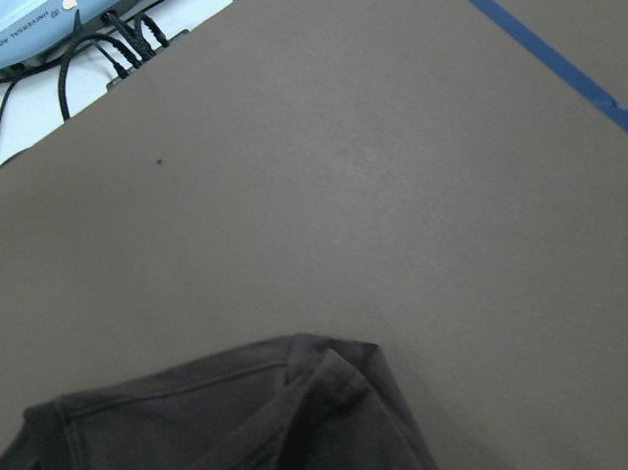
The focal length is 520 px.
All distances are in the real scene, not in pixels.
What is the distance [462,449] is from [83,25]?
502 mm

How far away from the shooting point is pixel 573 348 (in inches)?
9.12

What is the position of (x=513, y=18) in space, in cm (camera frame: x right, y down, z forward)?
(11.7, -12.7, 30.8)

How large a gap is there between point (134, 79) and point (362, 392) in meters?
0.27

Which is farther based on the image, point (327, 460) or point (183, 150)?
point (183, 150)

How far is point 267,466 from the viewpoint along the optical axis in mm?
237

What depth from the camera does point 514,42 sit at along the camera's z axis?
30.1cm

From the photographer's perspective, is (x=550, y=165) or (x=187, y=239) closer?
(x=550, y=165)

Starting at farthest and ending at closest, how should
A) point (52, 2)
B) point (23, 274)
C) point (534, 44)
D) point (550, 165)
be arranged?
point (52, 2), point (23, 274), point (534, 44), point (550, 165)

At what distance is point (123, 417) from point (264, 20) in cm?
26.4

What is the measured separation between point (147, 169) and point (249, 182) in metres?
0.07

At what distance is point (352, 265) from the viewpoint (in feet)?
0.90

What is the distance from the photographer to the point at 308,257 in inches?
11.06

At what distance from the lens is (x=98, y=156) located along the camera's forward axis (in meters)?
0.35

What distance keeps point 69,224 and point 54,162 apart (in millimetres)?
52

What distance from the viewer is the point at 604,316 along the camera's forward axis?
23.4 centimetres

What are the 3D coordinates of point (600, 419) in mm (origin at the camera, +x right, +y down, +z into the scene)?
(121, 78, 219)

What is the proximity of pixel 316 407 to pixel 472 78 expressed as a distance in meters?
0.20

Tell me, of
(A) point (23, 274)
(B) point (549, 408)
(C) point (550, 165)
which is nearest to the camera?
(B) point (549, 408)

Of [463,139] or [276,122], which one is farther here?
[276,122]

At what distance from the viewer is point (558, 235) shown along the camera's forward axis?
25.3cm

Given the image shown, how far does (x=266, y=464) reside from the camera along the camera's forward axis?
0.24m

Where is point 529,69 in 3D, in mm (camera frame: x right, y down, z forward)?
(120, -92, 292)
